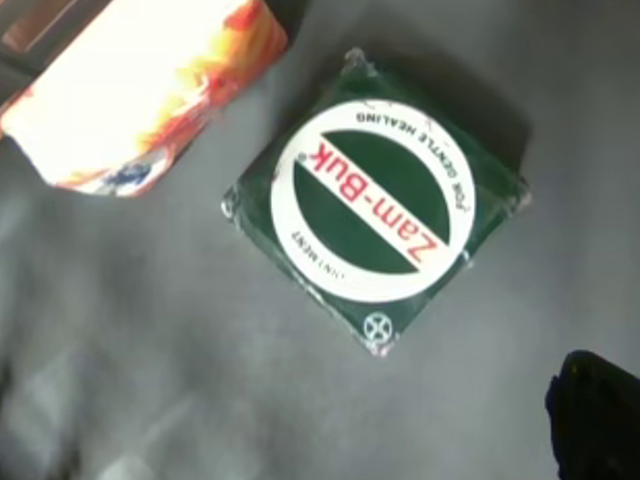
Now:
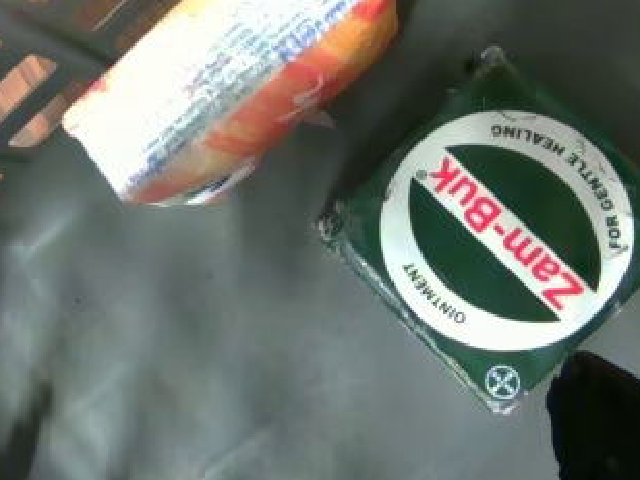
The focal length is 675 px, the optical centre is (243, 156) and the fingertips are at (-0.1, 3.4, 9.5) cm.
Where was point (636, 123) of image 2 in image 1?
[489, 109]
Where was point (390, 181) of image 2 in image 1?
[277, 163]
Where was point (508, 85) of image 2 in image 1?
[368, 80]
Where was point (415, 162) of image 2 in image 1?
[296, 147]
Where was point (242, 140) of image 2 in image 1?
[145, 132]
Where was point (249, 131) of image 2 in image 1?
[151, 124]
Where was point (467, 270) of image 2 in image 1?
[343, 234]
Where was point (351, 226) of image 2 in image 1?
[246, 203]
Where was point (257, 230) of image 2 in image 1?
[179, 217]
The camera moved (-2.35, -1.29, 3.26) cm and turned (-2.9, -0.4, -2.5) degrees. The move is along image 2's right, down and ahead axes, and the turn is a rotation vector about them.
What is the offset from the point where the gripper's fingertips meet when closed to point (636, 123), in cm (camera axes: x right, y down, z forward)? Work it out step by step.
Same point in image 1: (489, 109)
Lens distortion: small
With the camera's turn undone = (489, 109) rotated by (2.9, 0.4, 2.5) degrees = (498, 85)
Shift in x = 498 - 636 = -138 px
Pixels from centre = 498 - 243 = 255 px
Depth = (focal length * move right - pixels from centre * move ahead) / shift = (675 * (-2.35) - 255 * 3.26) / (-138) = (-1586.25 - 831.3) / (-138) = -2417.55 / (-138) = 17.5 cm
Right of the camera = (x - centre x) * depth / focal length = (636 - 243) * 17.5 / 675 = 10.2 cm
Down from the camera = (y - centre y) * depth / focal length = (123 - 156) * 17.5 / 675 = -0.9 cm
From the fingertips = (right, down, depth) - fingertips = (10.2, -0.9, 17.5) - (-0.1, 3.4, 9.5) = (10.3, -4.3, 8.0) cm
Between the fingers? no
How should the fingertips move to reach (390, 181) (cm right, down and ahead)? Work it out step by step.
Same point in image 1: (277, 163)
Lens distortion: small
With the camera's turn undone = (277, 163) rotated by (2.9, 0.4, 2.5) degrees = (282, 130)
Shift in x = 282 - 390 = -108 px
Pixels from centre = 282 - 243 = 39 px
Depth = (focal length * move right - pixels from centre * move ahead) / shift = (675 * (-2.35) - 39 * 3.26) / (-108) = (-1586.25 - 127.14) / (-108) = -1713.39 / (-108) = 15.9 cm
Right of the camera = (x - centre x) * depth / focal length = (390 - 243) * 15.9 / 675 = 3.5 cm
Down from the camera = (y - centre y) * depth / focal length = (181 - 156) * 15.9 / 675 = 0.6 cm
From the fingertips = (right, down, depth) - fingertips = (3.5, 0.6, 15.9) - (-0.1, 3.4, 9.5) = (3.6, -2.8, 6.4) cm
Between the fingers? no
